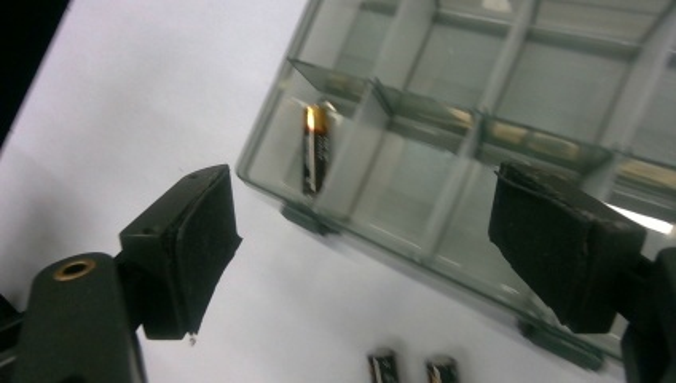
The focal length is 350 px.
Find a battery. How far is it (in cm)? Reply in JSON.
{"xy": [442, 364], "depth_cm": 15.3}
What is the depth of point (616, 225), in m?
0.066
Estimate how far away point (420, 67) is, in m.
0.189
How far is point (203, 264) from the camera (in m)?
0.081
